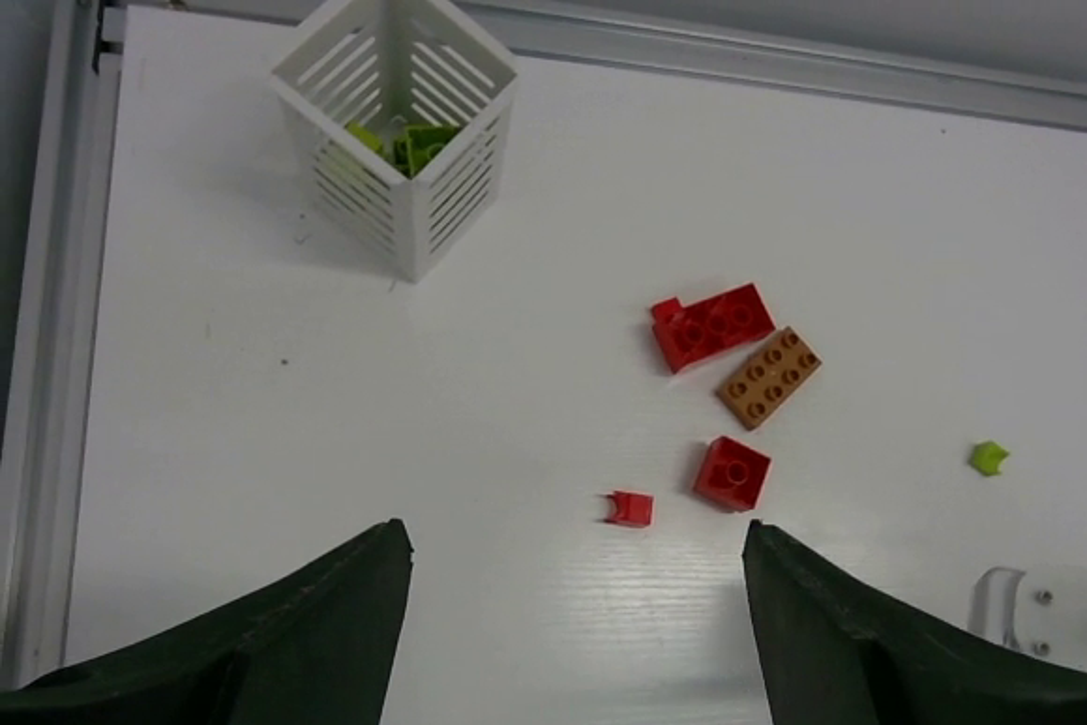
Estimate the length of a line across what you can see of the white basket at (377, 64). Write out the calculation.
True size ~ 12.3 cm
Edge pixels: (298, 36), (496, 194)
Size in the image = sqrt((496 - 298)**2 + (194 - 36)**2) = 253 px
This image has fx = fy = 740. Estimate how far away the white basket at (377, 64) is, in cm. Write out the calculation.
Distance = focal length * true size / size in the image = 740 * 12.3 / 253 = 36.0 cm
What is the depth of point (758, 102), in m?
0.49
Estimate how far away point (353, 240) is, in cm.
40.4
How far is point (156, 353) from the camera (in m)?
0.37
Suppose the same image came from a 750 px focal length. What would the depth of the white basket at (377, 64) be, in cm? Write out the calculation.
Distance = focal length * true size / size in the image = 750 * 12.3 / 253 = 36.5 cm
